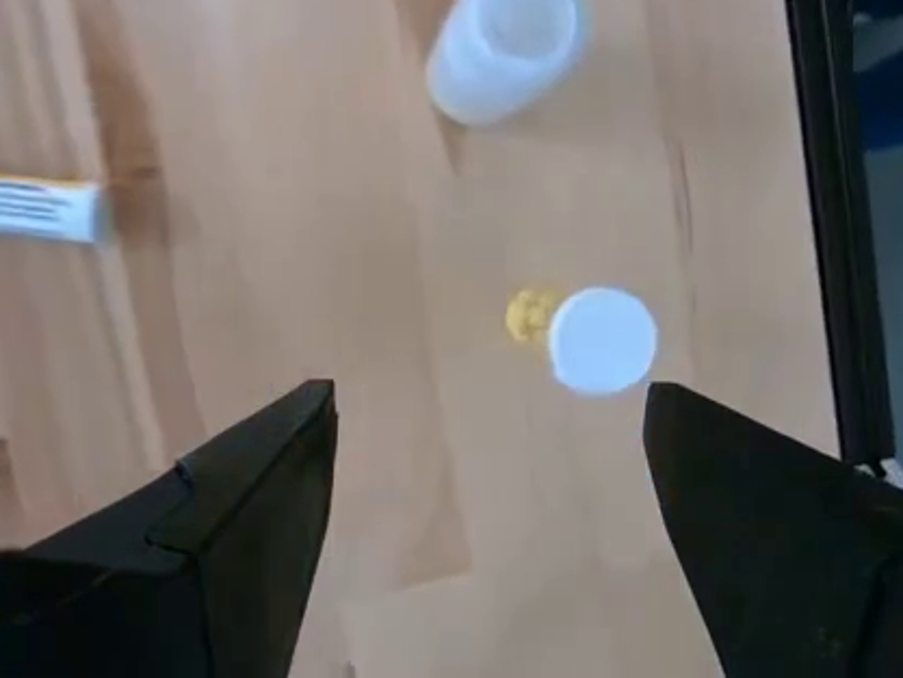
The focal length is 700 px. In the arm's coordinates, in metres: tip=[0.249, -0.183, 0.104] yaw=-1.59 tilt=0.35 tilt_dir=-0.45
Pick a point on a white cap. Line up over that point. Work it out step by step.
White cap: at (603, 332)
Where the gripper would land: (418, 339)
Gap right in the image ≈ 0.038 m
Gap up in the image ≈ 0.008 m
Image right, in the arm's axes = (cos(yaw), sin(yaw)) = (cos(-1.59), sin(-1.59)) = (-0.019, -1.000)
Image up, in the arm's axes = (-sin(yaw), cos(yaw)) = (1.000, -0.019)
Move = gap right · image right + gap up · image up = 0.038 · (-0.019, -1.000) + 0.008 · (1.000, -0.019) = (0.007, -0.038) m
Target = tip + move = (0.249, -0.183) + (0.007, -0.038) = (0.256, -0.221) m
Length of the move = √(0.007² + (-0.038)²) = 0.039 m
Lined up to begin with (within 0.02 m)? 0.039 ≥ 0.02, so no
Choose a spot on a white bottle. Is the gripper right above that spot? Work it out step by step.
White bottle: at (516, 29)
Where the gripper would land: (418, 339)
Gap right in the image ≈ 0.015 m
Gap up in the image ≈ 0.079 m
Image right, in the arm's axes = (cos(yaw), sin(yaw)) = (cos(-1.59), sin(-1.59)) = (-0.019, -1.000)
Image up, in the arm's axes = (-sin(yaw), cos(yaw)) = (1.000, -0.019)
Move = gap right · image right + gap up · image up = 0.015 · (-0.019, -1.000) + 0.079 · (1.000, -0.019) = (0.079, -0.017) m
Target = tip + move = (0.249, -0.183) + (0.079, -0.017) = (0.328, -0.200) m
Length of the move = √(0.079² + (-0.017)²) = 0.081 m
Lined up (within 0.02 m)? 0.081 ≥ 0.02, so no
